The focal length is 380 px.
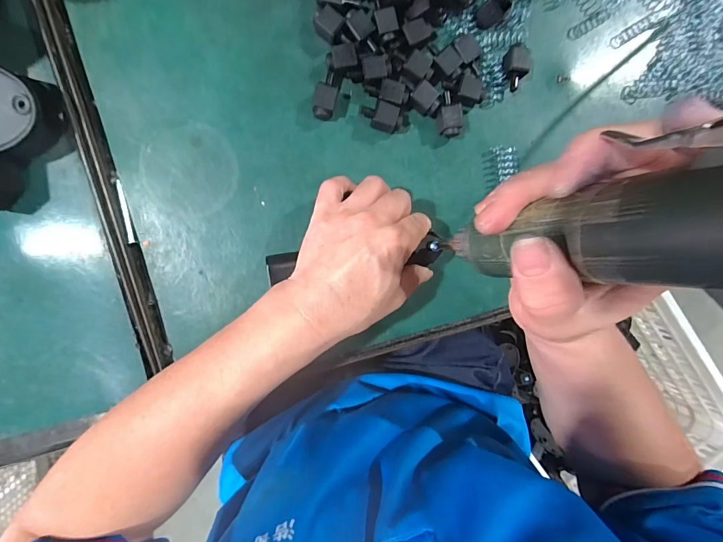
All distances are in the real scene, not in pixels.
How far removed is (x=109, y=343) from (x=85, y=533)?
15.2cm

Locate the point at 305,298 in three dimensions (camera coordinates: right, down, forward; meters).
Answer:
(-0.038, 0.018, 0.253)

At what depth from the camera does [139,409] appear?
0.238 metres

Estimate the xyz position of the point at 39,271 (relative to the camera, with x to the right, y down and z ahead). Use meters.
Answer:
(-0.276, 0.000, 0.319)

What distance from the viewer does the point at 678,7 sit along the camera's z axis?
352mm

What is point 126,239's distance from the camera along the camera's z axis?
323 millimetres

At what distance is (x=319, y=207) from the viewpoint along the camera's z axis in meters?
0.290

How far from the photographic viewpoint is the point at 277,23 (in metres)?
0.327

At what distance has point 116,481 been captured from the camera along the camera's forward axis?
8.91 inches

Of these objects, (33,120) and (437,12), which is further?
(437,12)

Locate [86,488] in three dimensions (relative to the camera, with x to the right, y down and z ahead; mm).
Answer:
(-165, 131, 224)

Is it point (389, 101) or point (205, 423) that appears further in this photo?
point (389, 101)

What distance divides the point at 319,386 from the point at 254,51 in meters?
0.358

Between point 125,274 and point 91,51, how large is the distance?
186mm

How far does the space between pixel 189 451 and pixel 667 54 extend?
52.4cm

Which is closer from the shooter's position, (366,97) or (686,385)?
(366,97)

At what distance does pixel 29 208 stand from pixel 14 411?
18.0 cm

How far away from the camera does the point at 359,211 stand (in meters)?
0.269

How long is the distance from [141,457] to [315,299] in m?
0.144

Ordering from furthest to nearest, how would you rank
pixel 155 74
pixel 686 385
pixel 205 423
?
pixel 686 385 > pixel 155 74 > pixel 205 423

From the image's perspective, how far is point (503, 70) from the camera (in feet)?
1.097

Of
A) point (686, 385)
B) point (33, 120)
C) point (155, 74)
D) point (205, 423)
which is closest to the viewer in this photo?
point (205, 423)

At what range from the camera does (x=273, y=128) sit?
13.09 inches
